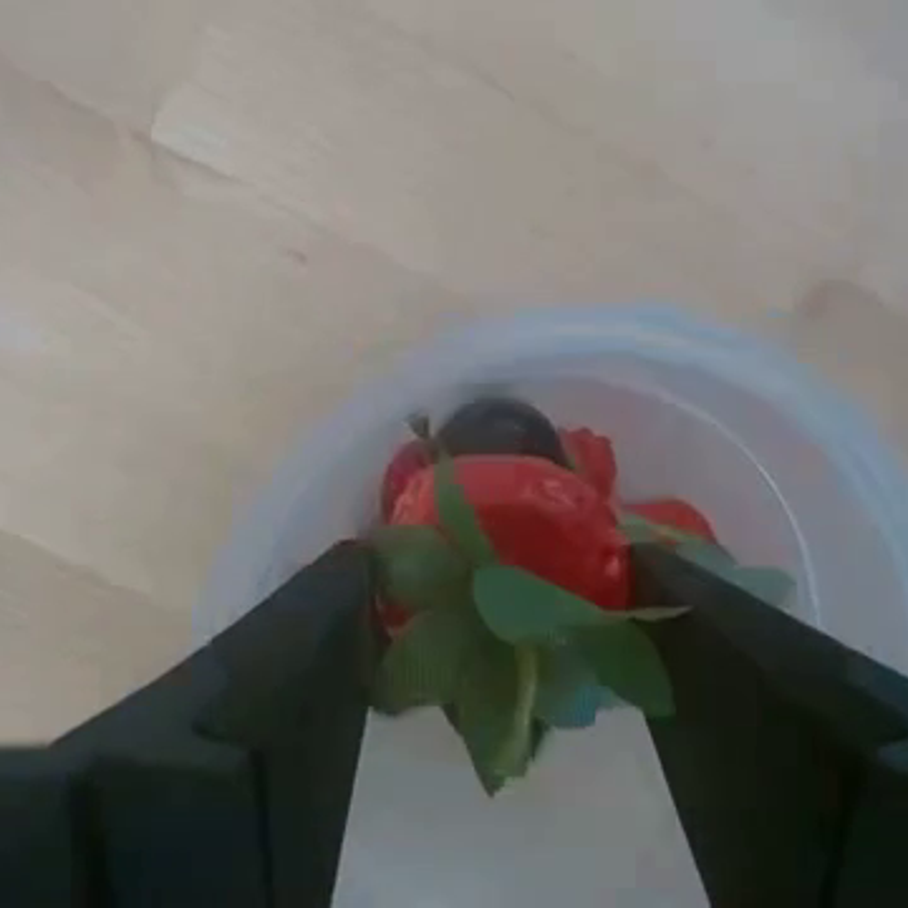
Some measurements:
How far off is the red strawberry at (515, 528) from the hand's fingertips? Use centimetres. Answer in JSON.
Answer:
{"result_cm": 1.4}
